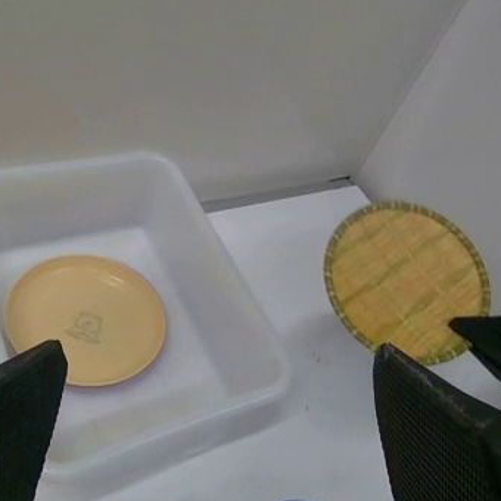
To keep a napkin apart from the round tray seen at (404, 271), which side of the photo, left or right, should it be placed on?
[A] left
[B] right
[A] left
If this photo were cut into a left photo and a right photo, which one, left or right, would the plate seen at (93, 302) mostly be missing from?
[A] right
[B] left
[A] right
